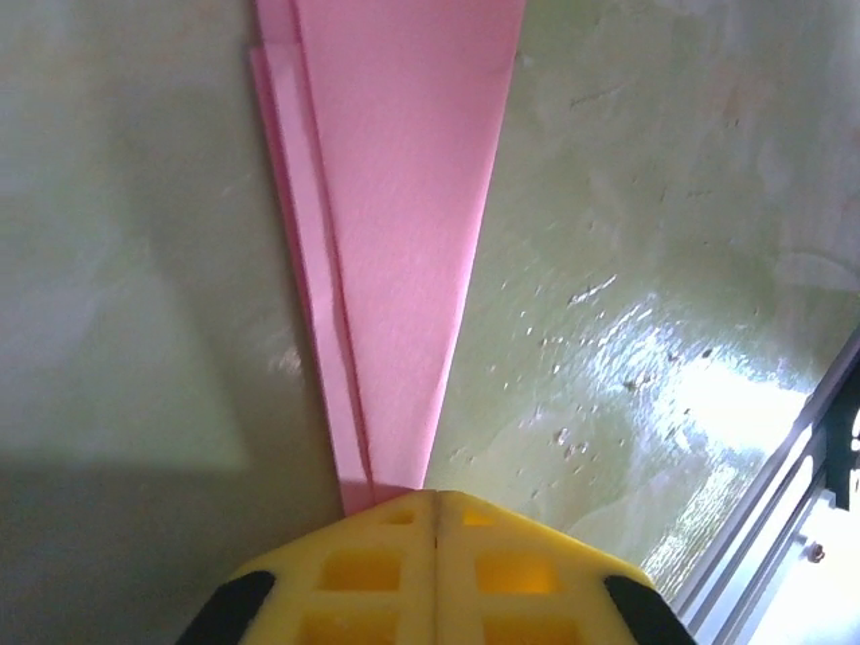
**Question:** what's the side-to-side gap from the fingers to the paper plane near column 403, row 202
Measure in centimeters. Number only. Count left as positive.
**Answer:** 0.5

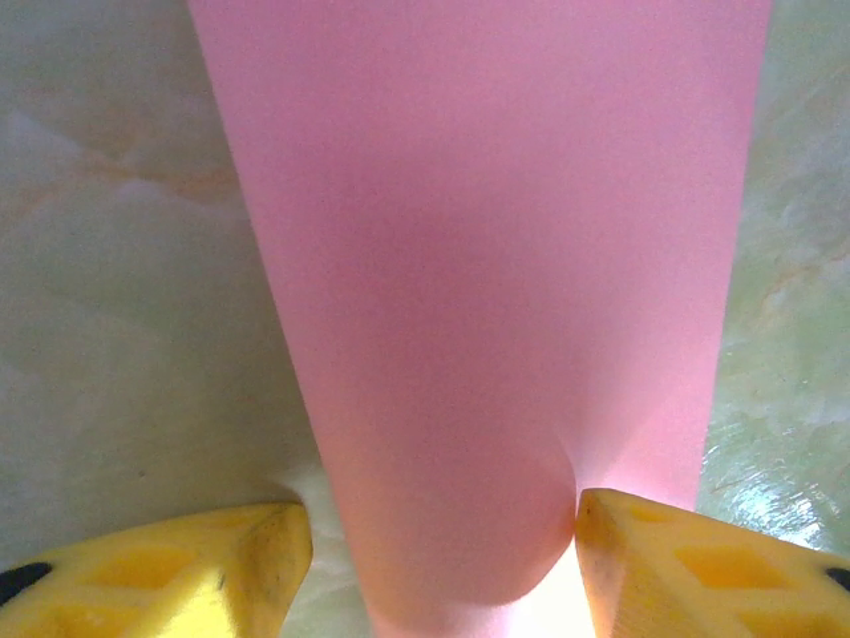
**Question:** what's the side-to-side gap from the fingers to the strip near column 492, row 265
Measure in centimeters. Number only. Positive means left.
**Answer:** -0.9

